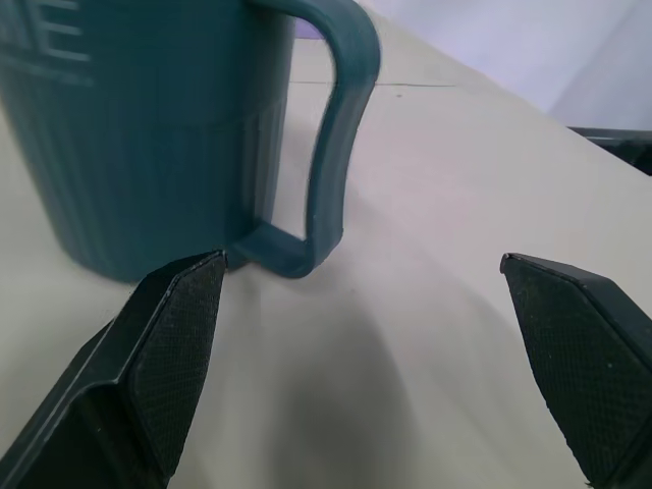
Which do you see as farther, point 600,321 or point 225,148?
point 225,148

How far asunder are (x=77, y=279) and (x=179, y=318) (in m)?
0.068

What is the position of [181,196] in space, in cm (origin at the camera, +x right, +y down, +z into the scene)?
(-3.7, -1.3, 10.8)

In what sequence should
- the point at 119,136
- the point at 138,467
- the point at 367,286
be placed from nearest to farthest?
1. the point at 138,467
2. the point at 119,136
3. the point at 367,286

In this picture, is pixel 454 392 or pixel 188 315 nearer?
pixel 188 315

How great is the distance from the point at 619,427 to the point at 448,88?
1.091ft

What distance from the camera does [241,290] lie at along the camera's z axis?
127 mm

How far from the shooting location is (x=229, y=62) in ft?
0.300

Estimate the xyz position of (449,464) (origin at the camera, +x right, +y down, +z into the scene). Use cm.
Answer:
(3.2, 5.4, 9.8)

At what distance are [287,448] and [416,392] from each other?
0.040 metres

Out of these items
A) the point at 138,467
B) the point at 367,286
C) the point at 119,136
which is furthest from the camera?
the point at 367,286

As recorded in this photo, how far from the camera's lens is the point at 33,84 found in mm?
85

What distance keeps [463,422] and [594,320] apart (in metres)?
0.054

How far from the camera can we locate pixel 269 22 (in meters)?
0.093

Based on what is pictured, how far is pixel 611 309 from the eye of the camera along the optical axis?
0.066 metres

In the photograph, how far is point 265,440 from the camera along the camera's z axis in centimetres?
9.5

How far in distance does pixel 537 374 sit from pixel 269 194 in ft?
0.315

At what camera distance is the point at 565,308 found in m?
0.075

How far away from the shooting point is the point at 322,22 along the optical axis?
0.085 metres

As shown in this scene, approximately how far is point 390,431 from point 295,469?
0.087 ft

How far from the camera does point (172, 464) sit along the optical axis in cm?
6.7

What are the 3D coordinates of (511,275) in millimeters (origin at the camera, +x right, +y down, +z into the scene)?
(46, 8, 96)

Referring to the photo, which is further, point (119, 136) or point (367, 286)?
point (367, 286)
